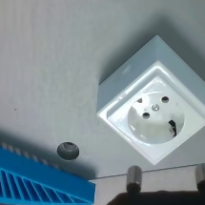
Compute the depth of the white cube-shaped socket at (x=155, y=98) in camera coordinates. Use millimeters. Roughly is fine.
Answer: 412
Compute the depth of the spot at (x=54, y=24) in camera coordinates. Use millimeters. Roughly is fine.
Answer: 427
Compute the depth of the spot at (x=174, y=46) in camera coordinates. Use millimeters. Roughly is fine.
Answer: 428
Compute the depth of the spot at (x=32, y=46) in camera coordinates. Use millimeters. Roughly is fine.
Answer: 437
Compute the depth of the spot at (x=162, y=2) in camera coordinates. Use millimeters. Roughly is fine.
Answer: 412
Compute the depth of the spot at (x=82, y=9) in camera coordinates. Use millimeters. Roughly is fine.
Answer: 420
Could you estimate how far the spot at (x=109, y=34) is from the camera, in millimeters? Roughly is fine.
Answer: 427
